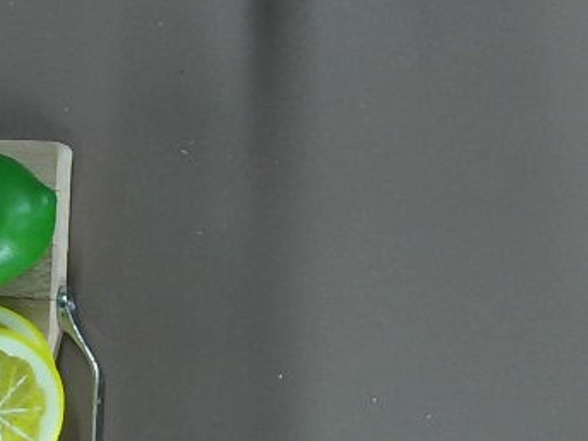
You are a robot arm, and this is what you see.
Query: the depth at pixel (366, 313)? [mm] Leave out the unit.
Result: 329
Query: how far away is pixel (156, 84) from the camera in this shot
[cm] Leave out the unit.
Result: 33.2
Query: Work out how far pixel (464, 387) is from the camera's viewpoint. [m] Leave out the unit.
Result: 0.328
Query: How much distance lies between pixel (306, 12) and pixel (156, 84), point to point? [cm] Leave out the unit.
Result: 7.1
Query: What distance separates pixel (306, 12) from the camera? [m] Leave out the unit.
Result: 0.331
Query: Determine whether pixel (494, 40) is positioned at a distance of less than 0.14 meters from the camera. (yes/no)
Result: No
